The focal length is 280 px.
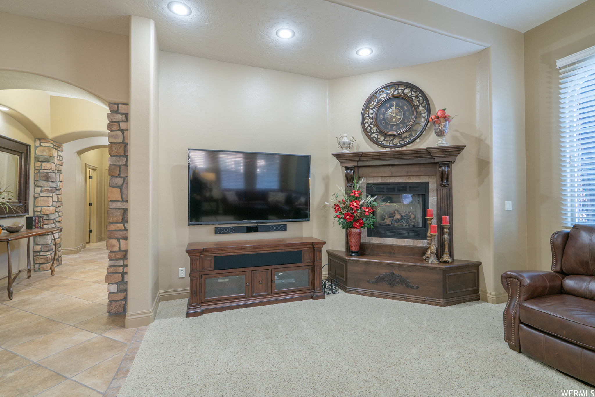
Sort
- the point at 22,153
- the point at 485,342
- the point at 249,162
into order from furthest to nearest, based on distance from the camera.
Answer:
the point at 22,153 > the point at 249,162 > the point at 485,342

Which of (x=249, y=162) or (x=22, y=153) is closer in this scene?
(x=249, y=162)

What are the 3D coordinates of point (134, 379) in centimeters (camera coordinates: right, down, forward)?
(-104, 116, 177)

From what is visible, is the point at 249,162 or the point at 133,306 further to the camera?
the point at 249,162

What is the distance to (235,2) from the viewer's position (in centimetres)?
243

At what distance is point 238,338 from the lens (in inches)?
89.7

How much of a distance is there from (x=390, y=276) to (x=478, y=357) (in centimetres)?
128

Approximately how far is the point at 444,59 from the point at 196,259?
148 inches

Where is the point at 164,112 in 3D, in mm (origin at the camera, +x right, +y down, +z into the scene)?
(-1539, -995, 3189)

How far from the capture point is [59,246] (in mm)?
4711

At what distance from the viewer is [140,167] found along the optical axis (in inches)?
101

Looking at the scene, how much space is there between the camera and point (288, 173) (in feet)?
11.6

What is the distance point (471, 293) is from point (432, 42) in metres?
2.88

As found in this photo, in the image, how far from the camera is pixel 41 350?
2.13 metres

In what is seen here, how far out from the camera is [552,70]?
3.04m

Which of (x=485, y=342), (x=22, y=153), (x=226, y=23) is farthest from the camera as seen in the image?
(x=22, y=153)

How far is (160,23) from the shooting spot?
268 cm

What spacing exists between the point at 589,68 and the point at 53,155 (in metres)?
7.19

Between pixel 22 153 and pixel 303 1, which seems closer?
pixel 303 1

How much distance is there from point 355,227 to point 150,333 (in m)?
2.39

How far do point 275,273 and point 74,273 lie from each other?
11.6 ft

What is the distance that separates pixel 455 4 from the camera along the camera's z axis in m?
2.88

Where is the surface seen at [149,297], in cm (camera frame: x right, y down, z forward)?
(-136, 91, 255)
